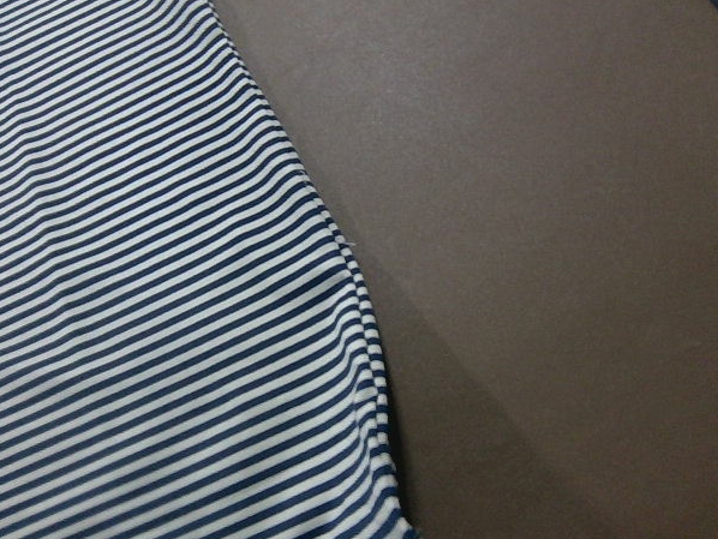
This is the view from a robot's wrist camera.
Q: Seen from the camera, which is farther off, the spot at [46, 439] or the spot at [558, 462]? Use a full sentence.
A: In terms of distance to the camera, between the spot at [46, 439] and the spot at [558, 462] the larger belongs to the spot at [46, 439].
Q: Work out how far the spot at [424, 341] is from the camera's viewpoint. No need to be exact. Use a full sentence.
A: From the lens, the spot at [424, 341] is about 209mm away.
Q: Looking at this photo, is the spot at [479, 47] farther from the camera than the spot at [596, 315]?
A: yes
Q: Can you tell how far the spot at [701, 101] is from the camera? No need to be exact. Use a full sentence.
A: From where the picture was taken, the spot at [701, 101] is about 215mm away.
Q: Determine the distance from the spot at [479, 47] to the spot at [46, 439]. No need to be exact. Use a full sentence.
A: The spot at [46, 439] lies at a distance from the spot at [479, 47] of about 242mm.
